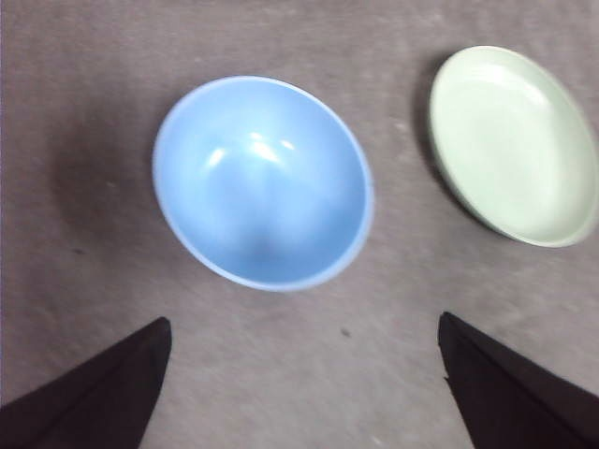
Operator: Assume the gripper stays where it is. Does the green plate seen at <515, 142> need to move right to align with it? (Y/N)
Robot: N
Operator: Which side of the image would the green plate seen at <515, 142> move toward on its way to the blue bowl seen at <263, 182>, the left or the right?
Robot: left
